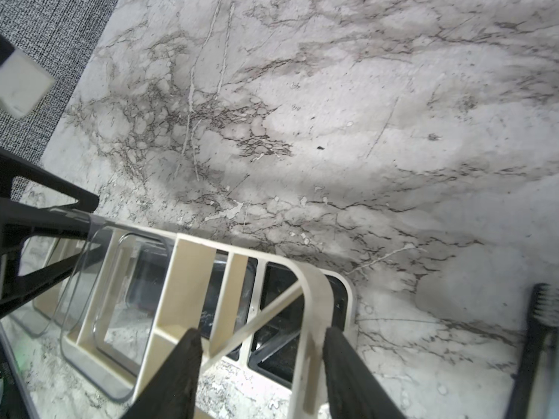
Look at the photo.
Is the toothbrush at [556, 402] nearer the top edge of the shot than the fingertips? no
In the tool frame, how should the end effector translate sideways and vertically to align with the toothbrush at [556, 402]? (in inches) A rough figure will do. 6 inches right / 2 inches down
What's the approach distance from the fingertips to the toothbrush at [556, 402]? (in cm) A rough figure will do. 1 centimetre
